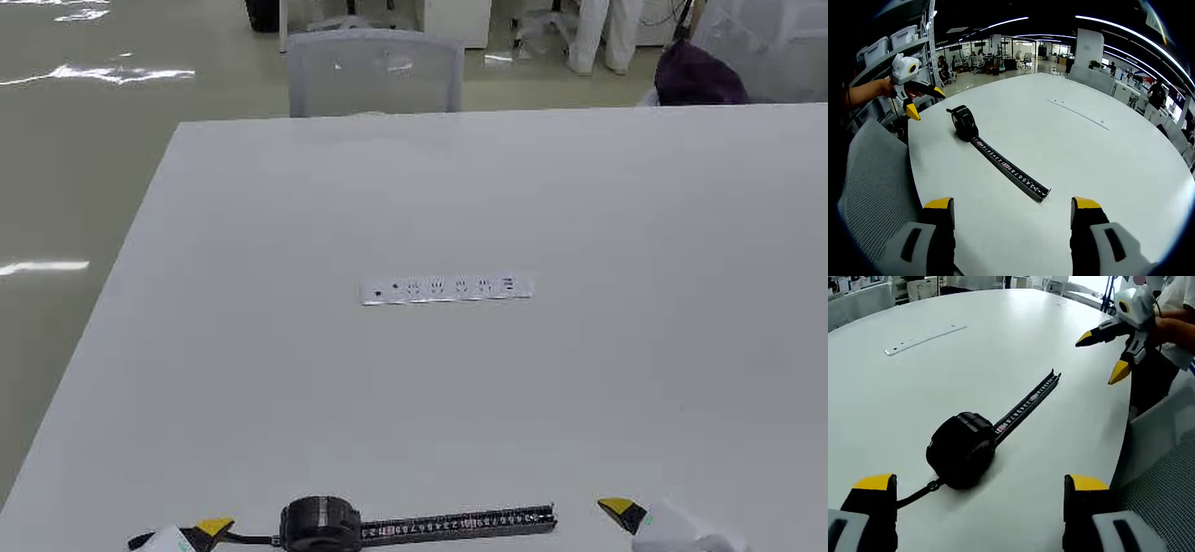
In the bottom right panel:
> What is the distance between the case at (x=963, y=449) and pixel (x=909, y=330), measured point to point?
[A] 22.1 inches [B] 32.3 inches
[A] 22.1 inches
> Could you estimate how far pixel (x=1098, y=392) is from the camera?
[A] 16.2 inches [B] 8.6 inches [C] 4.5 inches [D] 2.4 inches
[A] 16.2 inches
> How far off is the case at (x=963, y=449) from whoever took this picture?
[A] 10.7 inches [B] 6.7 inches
[B] 6.7 inches
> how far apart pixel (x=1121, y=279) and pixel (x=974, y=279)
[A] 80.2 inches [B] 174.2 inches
[B] 174.2 inches
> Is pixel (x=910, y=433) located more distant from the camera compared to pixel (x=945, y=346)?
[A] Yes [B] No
[B] No
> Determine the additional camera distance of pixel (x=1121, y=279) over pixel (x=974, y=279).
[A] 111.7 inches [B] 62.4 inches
[B] 62.4 inches
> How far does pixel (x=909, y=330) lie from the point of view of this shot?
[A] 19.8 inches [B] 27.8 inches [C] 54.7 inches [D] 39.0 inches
[A] 19.8 inches
